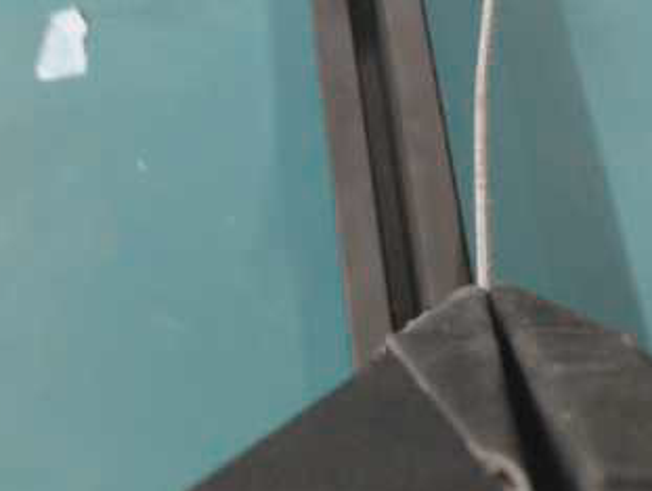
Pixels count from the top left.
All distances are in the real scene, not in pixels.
Estimate the distance that separates the spot at pixel (365, 450) and the spot at pixel (13, 435). 0.165 meters
Which is further into the scene, the spot at pixel (19, 349) or the spot at pixel (365, 450)? the spot at pixel (19, 349)
What is the direct line distance between the spot at pixel (22, 28) and the spot at pixel (70, 273)? 0.069 meters
What's the depth to the spot at pixel (70, 273)? 0.264 meters
which one closer to camera, the spot at pixel (22, 28) or the spot at pixel (13, 435)? the spot at pixel (13, 435)
Please report the distance between the lens and the spot at pixel (560, 345). 0.121 meters
